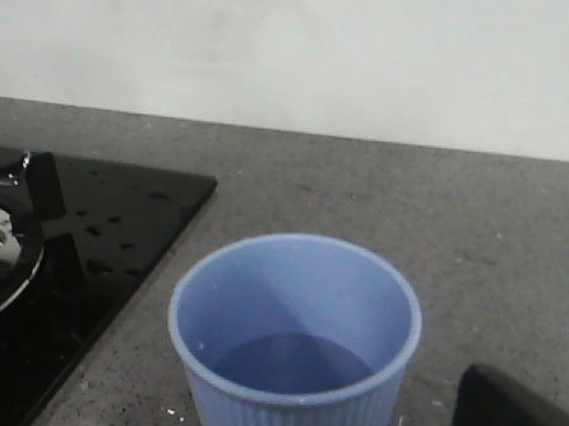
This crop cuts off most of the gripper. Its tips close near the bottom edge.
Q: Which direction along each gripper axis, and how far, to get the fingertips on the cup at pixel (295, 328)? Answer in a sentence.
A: Shift 1.1 inches to the right, 2.1 inches down and 5.1 inches forward.
